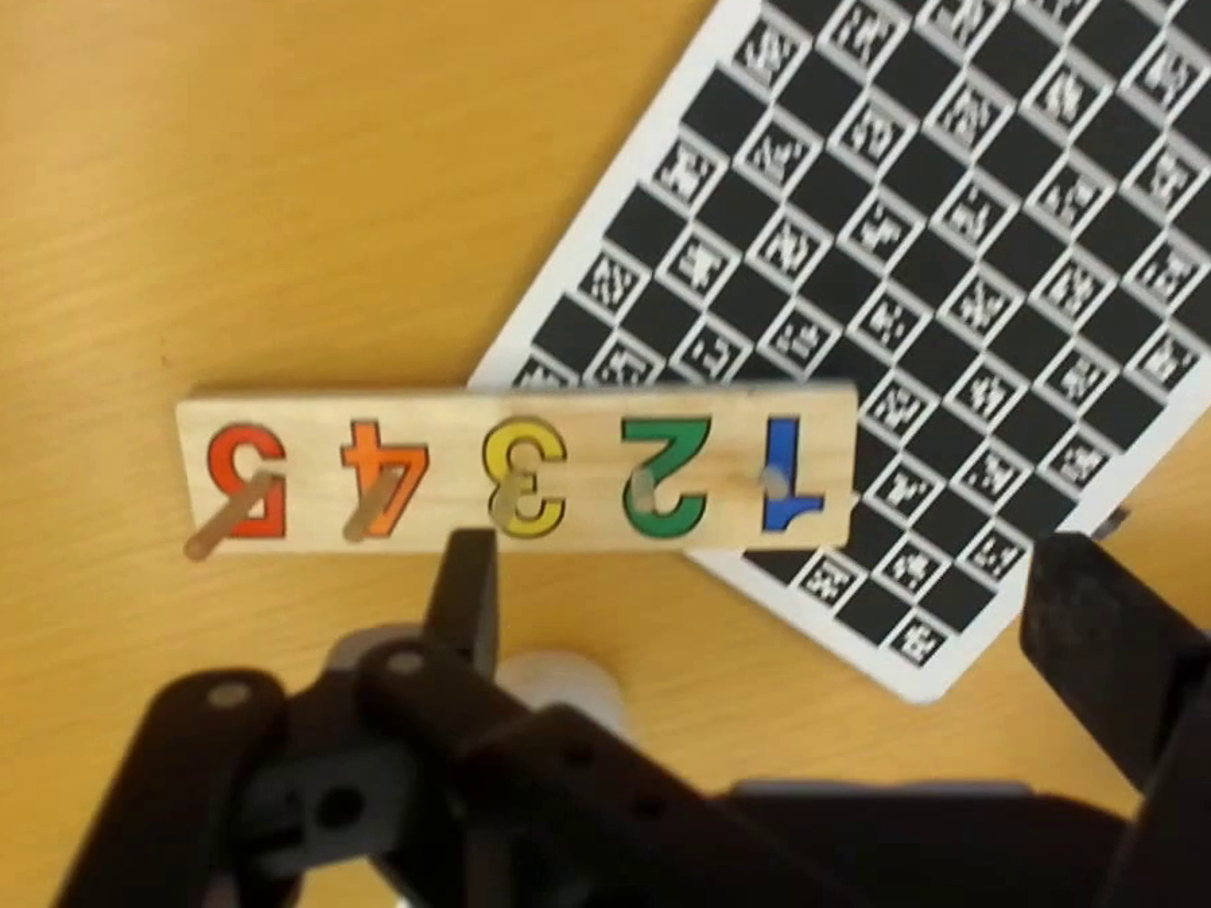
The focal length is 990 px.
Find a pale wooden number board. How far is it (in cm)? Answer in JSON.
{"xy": [583, 470], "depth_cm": 31.6}
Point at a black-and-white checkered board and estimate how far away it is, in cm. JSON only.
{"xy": [981, 263], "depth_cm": 30.6}
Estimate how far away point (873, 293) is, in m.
0.309
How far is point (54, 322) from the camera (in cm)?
31.8
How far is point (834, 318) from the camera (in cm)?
31.2
